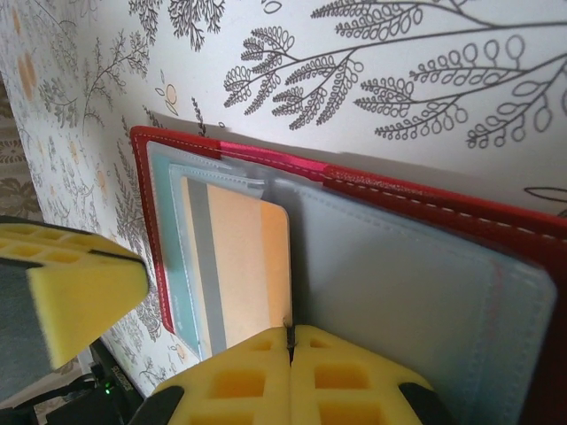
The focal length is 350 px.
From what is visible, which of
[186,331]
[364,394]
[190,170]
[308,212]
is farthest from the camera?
[186,331]

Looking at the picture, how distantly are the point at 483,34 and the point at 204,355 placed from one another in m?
0.145

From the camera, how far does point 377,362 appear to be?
70mm

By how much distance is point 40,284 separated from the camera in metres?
0.109

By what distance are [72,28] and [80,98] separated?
0.132ft

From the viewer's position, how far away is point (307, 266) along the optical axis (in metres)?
0.085

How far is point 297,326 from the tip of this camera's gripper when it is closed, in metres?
0.008

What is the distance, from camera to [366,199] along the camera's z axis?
73 mm

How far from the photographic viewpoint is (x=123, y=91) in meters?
0.163

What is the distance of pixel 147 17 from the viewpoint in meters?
0.129

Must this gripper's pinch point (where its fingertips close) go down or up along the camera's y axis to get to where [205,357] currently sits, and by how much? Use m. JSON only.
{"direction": "down", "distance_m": 0.026}

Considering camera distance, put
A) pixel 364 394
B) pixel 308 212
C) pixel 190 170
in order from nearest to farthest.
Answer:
1. pixel 364 394
2. pixel 308 212
3. pixel 190 170

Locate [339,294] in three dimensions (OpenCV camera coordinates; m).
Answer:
(0.012, 0.019, 0.079)

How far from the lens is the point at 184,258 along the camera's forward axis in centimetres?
13.6

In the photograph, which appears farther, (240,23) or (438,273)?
(240,23)

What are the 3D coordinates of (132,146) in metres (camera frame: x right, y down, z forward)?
(-0.072, -0.031, 0.162)

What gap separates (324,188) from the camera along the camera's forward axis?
0.262ft

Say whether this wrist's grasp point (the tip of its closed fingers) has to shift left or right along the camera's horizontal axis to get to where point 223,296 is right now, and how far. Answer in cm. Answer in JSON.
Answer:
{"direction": "left", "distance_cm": 2.2}

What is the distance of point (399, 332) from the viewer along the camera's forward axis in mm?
70

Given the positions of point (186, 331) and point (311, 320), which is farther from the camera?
point (186, 331)

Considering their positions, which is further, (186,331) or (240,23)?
(186,331)

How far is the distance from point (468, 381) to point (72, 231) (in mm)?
157

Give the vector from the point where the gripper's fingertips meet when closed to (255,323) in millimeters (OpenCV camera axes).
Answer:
(-10, -2, 12)

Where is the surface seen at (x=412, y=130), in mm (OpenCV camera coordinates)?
(24, -16, 67)

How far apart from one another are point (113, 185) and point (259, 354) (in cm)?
17.5

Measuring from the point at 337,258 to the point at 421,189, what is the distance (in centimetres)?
2.3
